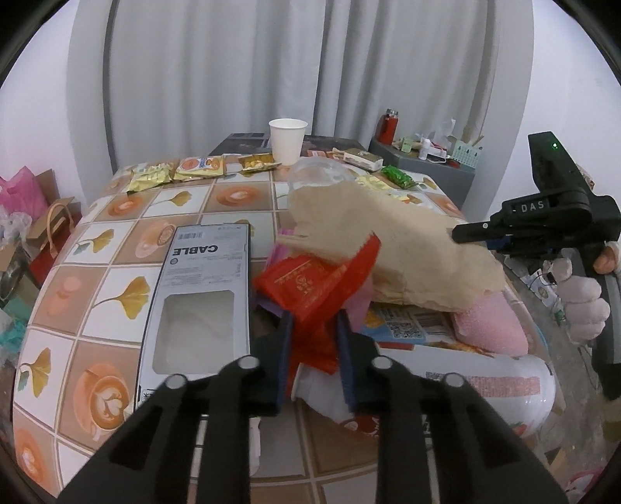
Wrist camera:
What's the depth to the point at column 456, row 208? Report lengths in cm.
41.8 centimeters.
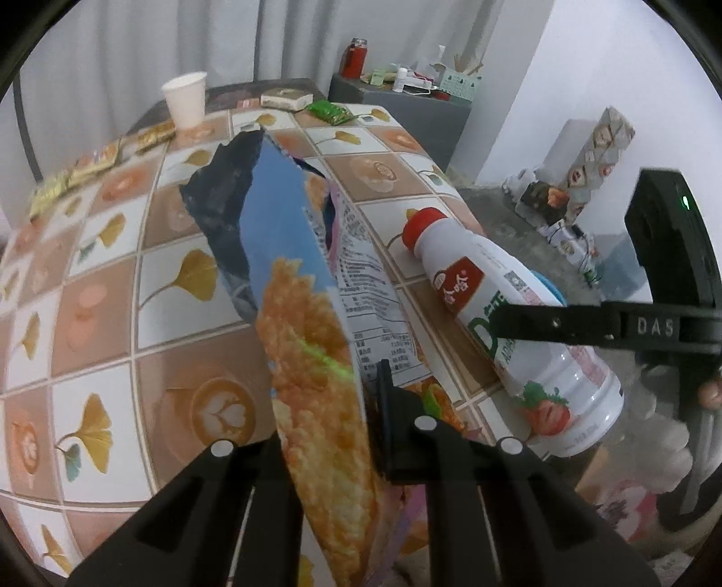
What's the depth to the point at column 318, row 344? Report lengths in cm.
7.0 centimeters.
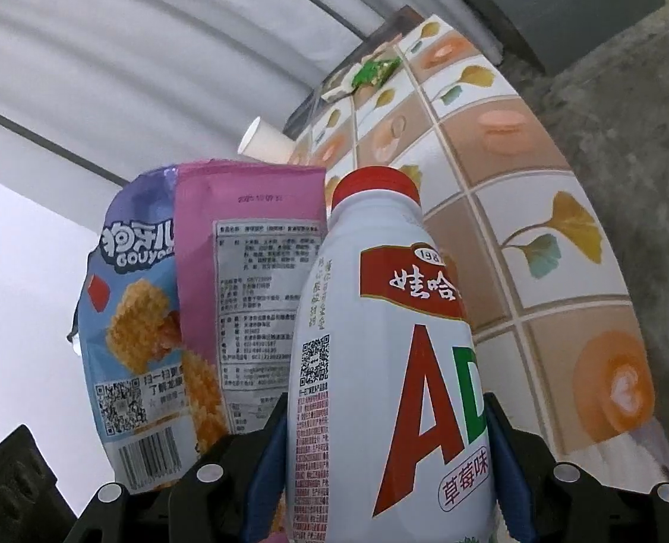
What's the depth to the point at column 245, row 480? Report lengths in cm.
7.1 centimeters.
